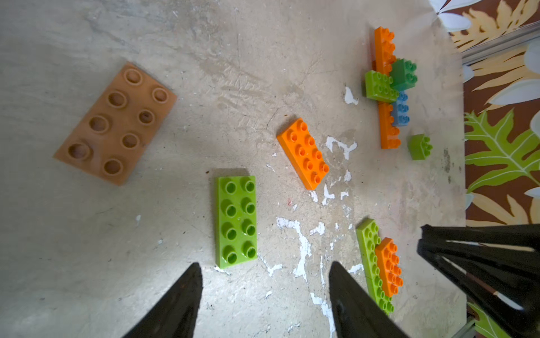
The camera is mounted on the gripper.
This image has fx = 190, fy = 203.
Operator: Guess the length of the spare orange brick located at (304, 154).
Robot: 63 millimeters
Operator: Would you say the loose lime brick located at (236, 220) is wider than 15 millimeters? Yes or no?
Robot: Yes
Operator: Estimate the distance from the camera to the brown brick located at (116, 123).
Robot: 109 millimeters
